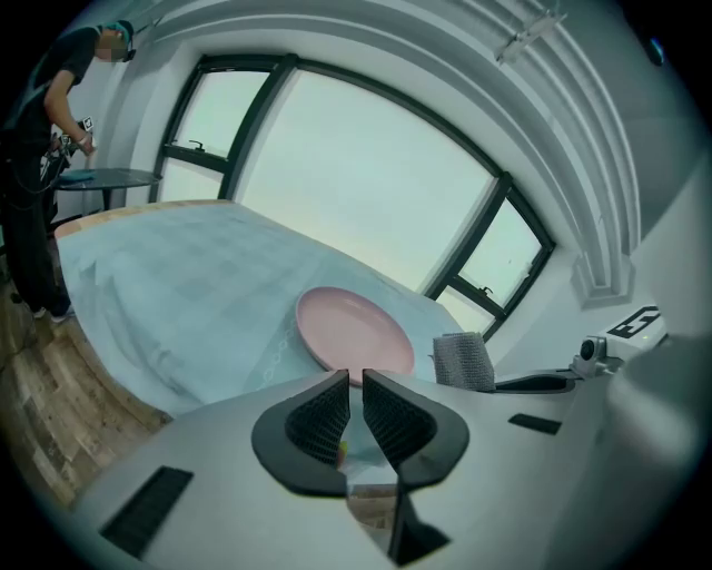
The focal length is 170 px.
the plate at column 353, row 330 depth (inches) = 13.4
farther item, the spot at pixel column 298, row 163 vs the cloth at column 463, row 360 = spot at pixel column 298, row 163
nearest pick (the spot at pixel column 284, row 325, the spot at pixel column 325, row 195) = spot at pixel column 284, row 325
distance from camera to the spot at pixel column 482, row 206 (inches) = 36.8
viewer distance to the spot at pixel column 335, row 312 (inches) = 14.0
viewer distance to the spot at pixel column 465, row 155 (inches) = 32.4
